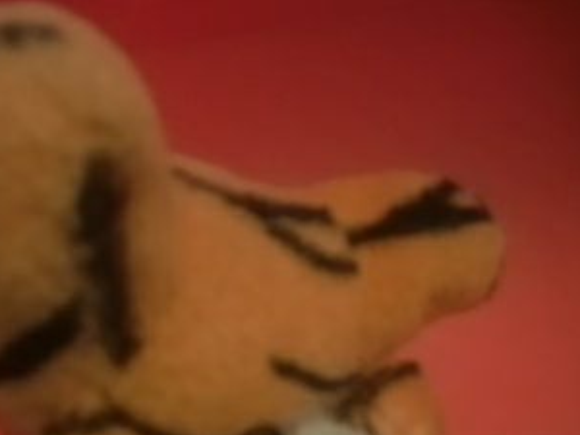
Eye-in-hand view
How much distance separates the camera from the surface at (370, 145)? 0.141 m
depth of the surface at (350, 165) 0.139 m
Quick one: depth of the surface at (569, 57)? 0.154 m
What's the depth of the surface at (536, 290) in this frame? 0.138 m
